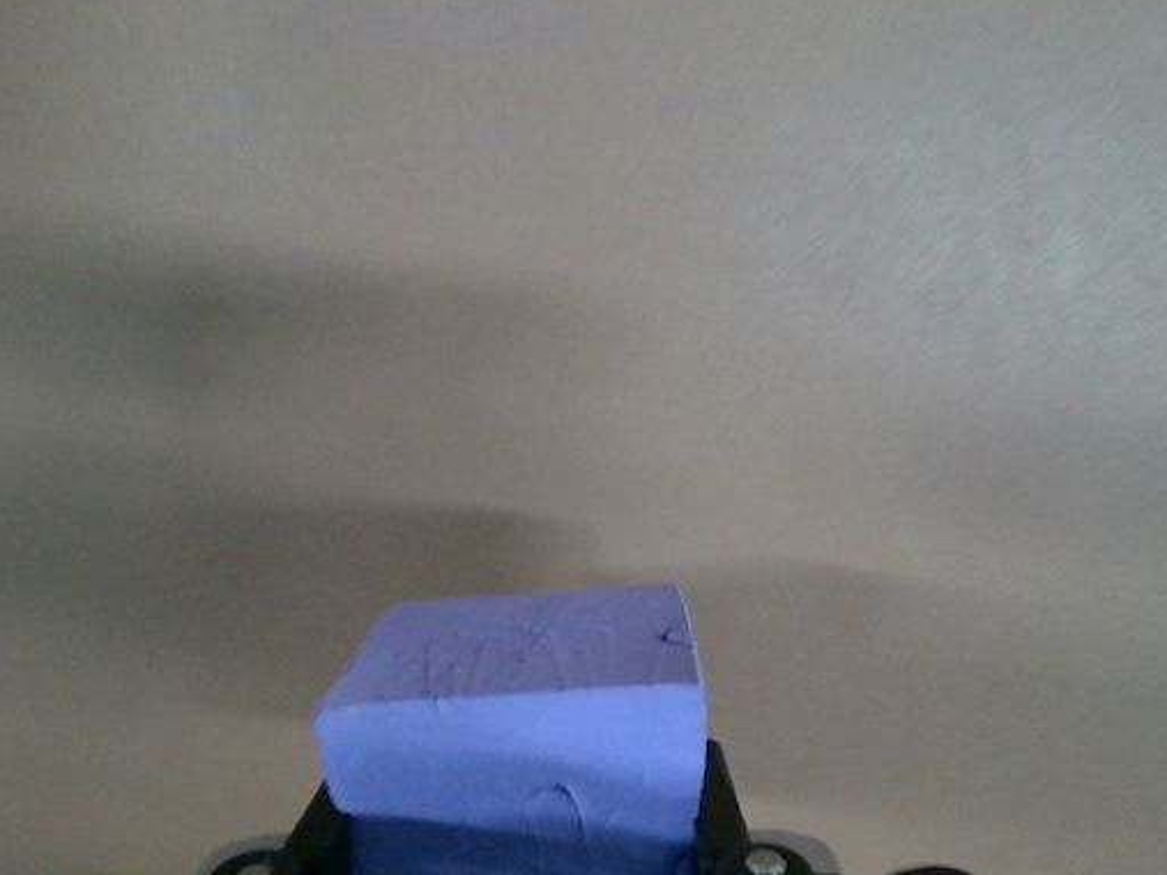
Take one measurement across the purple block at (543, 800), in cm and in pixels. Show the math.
Real span: about 5.0 cm
Edge pixels: (349, 813), (698, 790)
Span in pixels = sqrt((698 - 349)^2 + (813 - 790)^2) = 350 px
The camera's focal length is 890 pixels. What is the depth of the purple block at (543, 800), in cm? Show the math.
Distance from the camera = focal length * real span / span in pixels = 890 * 5.0 / 350 = 12.7 cm
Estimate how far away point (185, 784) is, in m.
0.262
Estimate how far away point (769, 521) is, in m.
0.240
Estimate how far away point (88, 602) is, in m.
0.252
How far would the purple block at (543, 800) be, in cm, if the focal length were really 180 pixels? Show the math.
Distance from the camera = focal length * real span / span in pixels = 180 * 5.0 / 350 = 2.6 cm
